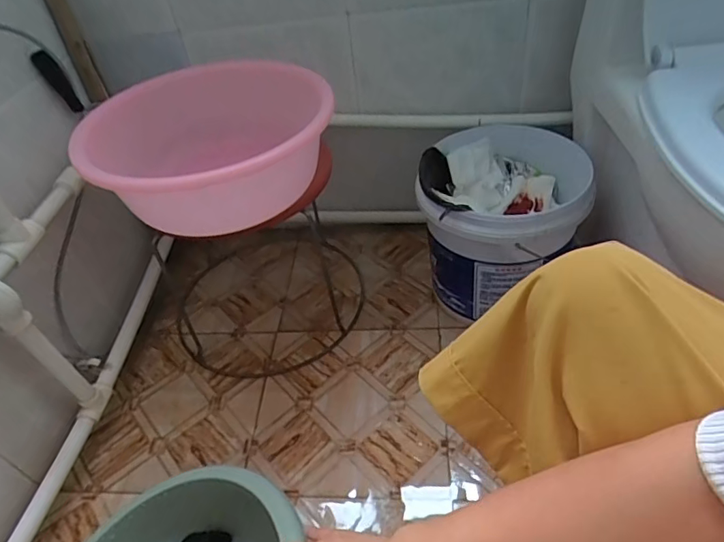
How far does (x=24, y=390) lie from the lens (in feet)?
2.29

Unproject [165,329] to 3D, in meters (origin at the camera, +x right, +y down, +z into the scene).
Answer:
(-0.375, 0.111, 0.937)

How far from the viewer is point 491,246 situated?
70.1 centimetres

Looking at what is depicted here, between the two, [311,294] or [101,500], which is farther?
[311,294]

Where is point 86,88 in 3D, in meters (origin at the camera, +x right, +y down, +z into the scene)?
(-0.469, -0.311, 0.839)

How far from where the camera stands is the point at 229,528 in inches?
23.78

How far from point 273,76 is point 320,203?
320 mm

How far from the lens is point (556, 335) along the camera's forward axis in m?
0.35

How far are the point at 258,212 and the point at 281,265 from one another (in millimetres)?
381

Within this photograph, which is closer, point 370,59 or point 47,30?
point 47,30

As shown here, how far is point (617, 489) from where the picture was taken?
0.963 ft

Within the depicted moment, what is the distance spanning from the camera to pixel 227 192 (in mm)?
639

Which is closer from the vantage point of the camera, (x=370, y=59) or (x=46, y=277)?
(x=46, y=277)

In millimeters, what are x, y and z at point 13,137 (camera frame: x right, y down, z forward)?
(-498, -192, 704)

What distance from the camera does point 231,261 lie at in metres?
1.05

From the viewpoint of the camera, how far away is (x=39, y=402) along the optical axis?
719 millimetres

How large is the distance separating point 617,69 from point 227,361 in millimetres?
854

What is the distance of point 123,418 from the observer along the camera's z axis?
2.620 ft

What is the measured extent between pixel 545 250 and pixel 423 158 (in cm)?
24.0

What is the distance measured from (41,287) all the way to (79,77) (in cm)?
35.8

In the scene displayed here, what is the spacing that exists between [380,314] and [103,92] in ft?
2.06

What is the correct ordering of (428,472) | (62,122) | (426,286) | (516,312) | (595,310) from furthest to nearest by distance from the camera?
(426,286) > (62,122) > (428,472) > (516,312) > (595,310)

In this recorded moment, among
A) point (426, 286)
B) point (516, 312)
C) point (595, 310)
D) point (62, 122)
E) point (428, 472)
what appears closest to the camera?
point (595, 310)
